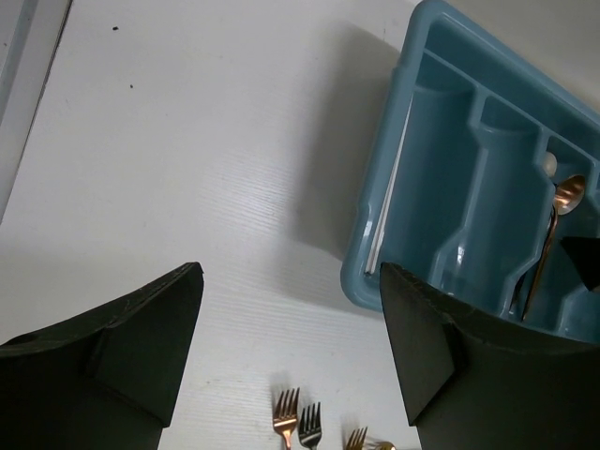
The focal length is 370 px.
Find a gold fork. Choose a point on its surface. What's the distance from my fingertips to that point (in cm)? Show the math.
Where the fingertips would meet: pixel (288, 270), depth: about 14.9 cm
Gold fork: pixel (286, 410), depth: about 39.0 cm
Forward = object depth - fingertip depth = 39.0 - 14.9 = 24.1 cm
Right of the fingertips: about -1.2 cm
Down from the fingertips: about 17.6 cm
Distance = sqrt(forward^2 + right^2 + down^2) = sqrt(24.1^2 + (-1.2)^2 + 17.6^2) = 29.9 cm
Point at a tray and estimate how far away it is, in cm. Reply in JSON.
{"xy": [455, 203], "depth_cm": 39.9}
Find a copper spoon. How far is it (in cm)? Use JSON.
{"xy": [569, 192], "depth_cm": 49.9}
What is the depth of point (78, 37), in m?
0.307
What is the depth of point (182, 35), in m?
0.340
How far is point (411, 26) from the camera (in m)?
0.339
